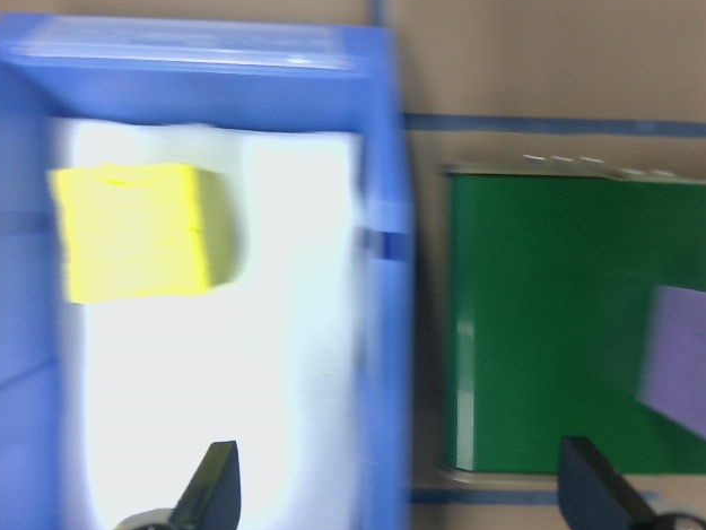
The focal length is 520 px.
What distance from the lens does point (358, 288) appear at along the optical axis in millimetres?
304

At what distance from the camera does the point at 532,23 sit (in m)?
0.312

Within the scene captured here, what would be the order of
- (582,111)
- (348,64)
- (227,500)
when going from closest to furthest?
(227,500), (348,64), (582,111)

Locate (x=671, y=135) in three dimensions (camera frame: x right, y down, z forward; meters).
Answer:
(0.194, -0.079, 0.317)

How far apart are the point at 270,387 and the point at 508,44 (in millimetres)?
249

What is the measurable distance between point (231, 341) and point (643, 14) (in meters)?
0.314

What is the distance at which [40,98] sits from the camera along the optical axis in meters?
0.282

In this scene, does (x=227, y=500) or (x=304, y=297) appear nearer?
(x=227, y=500)

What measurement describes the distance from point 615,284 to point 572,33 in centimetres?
15.6

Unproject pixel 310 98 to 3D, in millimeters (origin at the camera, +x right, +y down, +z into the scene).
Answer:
(-23, -88, 278)

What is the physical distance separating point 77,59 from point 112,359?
0.163 meters

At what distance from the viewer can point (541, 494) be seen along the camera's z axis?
0.335 metres

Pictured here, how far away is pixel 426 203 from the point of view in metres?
0.320

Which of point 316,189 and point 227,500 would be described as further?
point 316,189

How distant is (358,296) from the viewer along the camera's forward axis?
0.304m

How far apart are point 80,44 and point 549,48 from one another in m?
0.258

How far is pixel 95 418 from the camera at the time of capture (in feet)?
1.009

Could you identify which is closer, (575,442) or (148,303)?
(575,442)

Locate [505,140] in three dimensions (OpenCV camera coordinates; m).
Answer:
(0.093, -0.076, 0.317)

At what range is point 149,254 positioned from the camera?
268mm

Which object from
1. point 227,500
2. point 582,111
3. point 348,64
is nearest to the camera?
point 227,500

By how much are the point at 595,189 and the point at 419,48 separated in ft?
0.438

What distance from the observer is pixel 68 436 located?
0.309m
